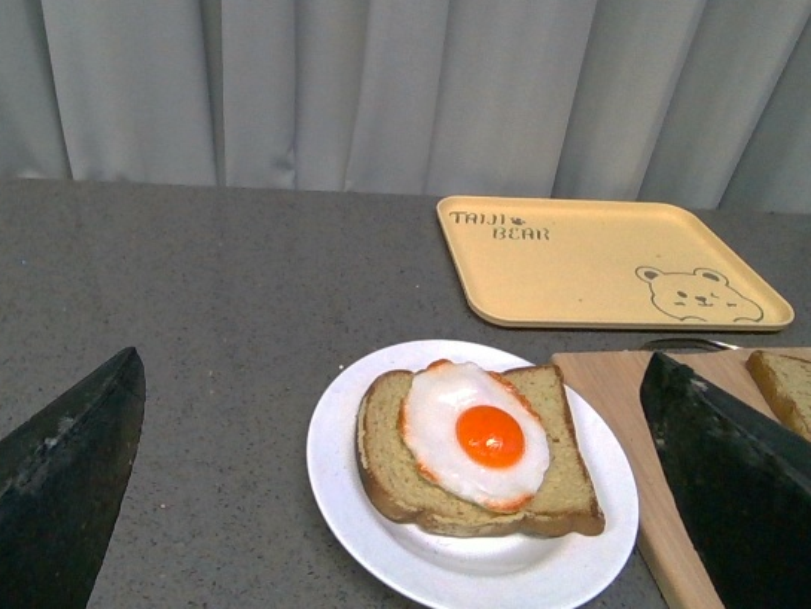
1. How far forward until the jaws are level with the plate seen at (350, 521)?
Approx. 13.8 cm
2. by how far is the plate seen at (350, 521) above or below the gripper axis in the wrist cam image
Down 22.4 cm
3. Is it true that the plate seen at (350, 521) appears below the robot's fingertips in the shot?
Yes
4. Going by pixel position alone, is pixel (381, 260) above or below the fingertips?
Above
